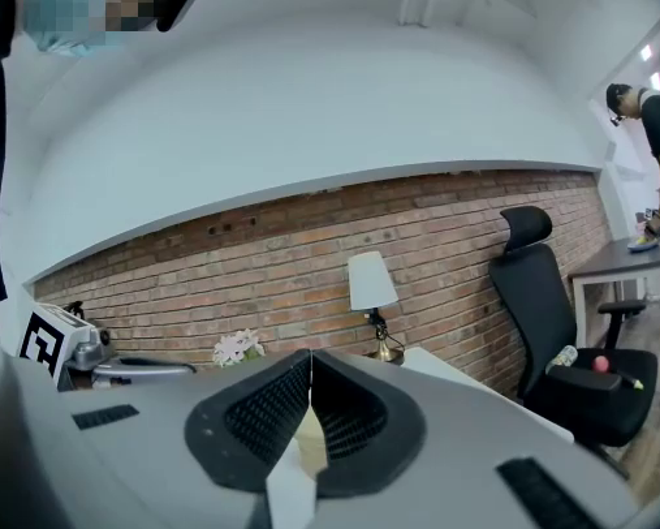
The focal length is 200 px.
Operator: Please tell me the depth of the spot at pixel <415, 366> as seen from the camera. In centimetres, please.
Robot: About 57.2 centimetres.
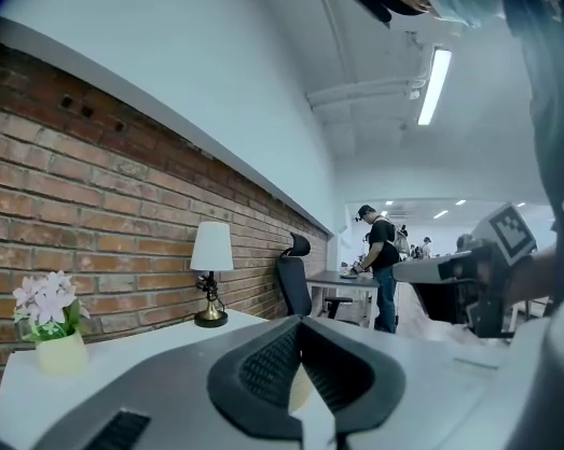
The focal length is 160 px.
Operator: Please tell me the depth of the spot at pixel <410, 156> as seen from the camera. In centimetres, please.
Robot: About 253.8 centimetres.
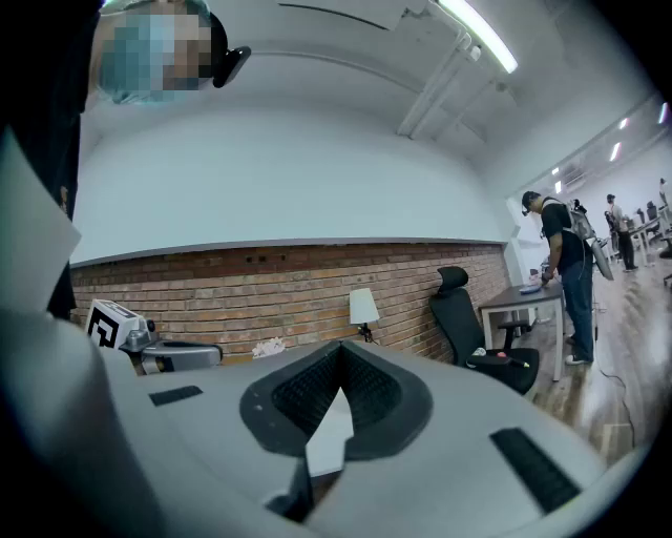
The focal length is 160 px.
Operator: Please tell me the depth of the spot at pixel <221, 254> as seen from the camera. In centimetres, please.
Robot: About 80.6 centimetres.
